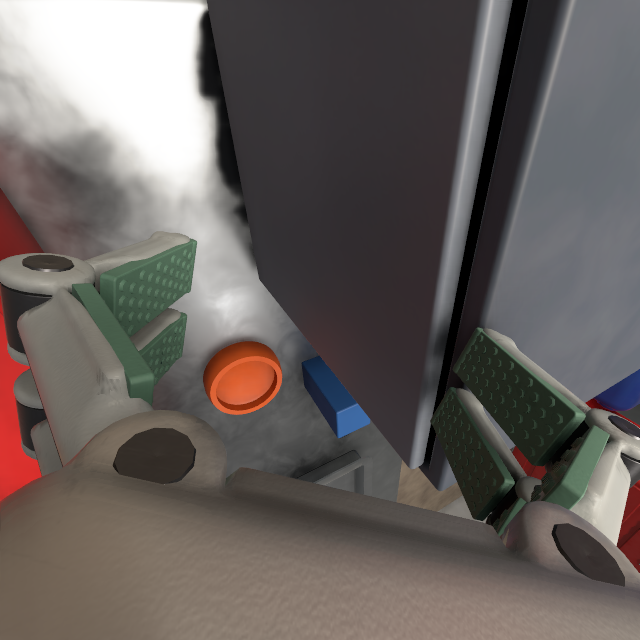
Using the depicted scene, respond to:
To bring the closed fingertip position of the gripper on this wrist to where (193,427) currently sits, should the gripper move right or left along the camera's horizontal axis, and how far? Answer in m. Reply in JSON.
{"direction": "left", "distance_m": 0.020}

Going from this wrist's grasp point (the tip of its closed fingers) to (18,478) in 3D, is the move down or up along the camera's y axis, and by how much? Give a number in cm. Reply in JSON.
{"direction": "down", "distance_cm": 20.1}

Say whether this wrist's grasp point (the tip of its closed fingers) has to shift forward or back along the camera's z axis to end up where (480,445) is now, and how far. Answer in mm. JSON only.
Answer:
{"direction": "back", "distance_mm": 20}

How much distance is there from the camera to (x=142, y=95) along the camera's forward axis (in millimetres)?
301

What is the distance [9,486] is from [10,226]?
363 mm

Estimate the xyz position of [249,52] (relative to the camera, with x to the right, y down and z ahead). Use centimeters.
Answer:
(-5.0, -18.8, 22.3)

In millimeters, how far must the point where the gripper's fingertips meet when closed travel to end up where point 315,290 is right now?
120

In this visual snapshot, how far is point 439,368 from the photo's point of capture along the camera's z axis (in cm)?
14.8

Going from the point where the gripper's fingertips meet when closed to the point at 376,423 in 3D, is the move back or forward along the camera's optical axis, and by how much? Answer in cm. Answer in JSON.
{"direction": "forward", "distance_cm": 8.5}

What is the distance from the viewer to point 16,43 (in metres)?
0.25

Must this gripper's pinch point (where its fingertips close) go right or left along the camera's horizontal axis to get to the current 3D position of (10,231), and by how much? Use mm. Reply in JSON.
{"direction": "left", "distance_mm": 268}

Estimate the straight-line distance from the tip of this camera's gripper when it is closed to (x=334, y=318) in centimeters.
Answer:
9.8

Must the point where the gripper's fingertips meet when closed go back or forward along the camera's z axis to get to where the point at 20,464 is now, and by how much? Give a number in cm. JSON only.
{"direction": "forward", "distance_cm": 28.3}

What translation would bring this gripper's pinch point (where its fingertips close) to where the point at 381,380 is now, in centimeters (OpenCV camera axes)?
(3.3, 2.7, 6.0)

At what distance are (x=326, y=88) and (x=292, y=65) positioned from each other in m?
0.04

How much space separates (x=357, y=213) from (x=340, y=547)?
149 millimetres

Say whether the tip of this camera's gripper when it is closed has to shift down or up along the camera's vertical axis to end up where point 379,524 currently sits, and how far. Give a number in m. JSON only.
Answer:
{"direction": "down", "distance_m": 0.017}

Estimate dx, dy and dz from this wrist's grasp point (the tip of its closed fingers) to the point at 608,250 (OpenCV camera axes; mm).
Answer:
(120, -38, 7)

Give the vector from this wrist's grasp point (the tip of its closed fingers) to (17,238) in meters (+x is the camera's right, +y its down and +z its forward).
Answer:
(-0.268, -0.080, 0.149)

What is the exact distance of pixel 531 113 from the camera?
8.5 centimetres
